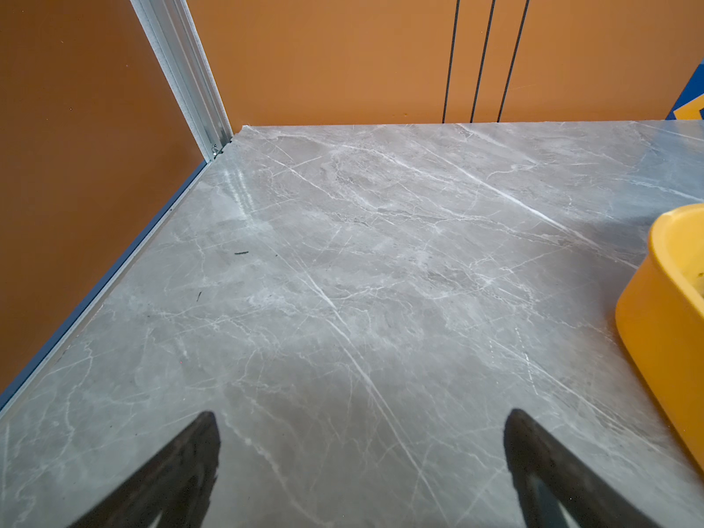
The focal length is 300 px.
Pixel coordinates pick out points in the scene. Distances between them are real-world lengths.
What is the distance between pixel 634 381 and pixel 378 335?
0.493ft

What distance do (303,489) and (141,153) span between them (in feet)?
1.25

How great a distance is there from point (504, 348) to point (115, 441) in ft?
0.78

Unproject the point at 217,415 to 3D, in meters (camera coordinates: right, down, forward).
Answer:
(-0.079, 0.083, 0.180)

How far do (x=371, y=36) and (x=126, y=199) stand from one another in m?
0.34

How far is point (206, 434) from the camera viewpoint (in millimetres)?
91

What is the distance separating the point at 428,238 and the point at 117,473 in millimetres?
247

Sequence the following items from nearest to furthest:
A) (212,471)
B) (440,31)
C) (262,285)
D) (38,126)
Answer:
(212,471)
(262,285)
(38,126)
(440,31)

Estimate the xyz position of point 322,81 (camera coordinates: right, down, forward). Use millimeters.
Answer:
(-38, -229, 395)

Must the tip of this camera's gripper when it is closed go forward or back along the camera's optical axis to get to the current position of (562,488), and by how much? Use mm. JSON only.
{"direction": "back", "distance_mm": 27}

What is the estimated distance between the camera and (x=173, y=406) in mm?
187

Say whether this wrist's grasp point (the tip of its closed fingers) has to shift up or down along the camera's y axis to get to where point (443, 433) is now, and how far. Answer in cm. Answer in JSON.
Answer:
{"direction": "down", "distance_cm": 3.6}

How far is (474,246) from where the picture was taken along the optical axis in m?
0.24

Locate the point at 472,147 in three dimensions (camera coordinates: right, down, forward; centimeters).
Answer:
(14.4, -12.9, 34.3)

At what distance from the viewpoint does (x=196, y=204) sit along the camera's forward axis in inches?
12.72

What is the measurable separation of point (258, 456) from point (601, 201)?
33.4 cm

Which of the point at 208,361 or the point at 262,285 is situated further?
the point at 262,285

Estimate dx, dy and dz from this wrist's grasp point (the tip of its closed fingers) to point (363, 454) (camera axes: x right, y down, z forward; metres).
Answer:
(0.003, 0.045, 0.063)

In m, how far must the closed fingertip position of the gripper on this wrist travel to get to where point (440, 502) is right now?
0.08

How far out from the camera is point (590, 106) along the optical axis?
36.4cm

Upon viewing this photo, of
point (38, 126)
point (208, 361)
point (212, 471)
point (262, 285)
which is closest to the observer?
point (212, 471)

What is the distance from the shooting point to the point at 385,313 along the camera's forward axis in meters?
0.21

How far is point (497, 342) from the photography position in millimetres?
189

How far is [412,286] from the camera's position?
0.22m

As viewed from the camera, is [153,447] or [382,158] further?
[382,158]

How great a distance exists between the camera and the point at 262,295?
0.23 meters
